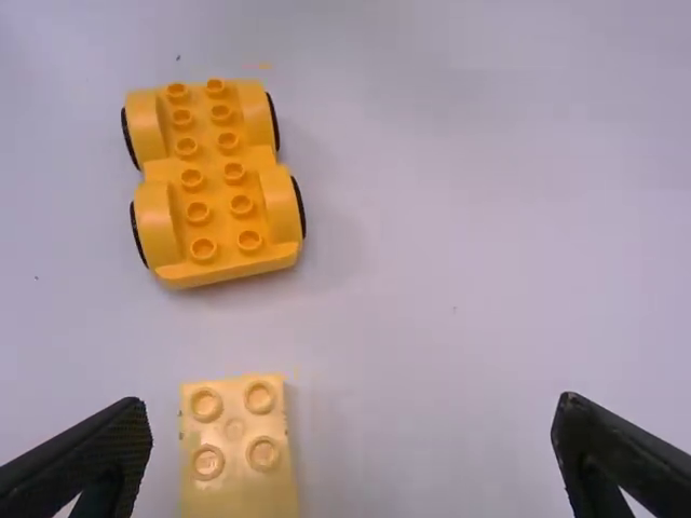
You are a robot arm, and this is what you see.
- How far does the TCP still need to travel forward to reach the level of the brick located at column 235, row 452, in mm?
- 17 mm
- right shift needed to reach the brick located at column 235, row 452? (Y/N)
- N
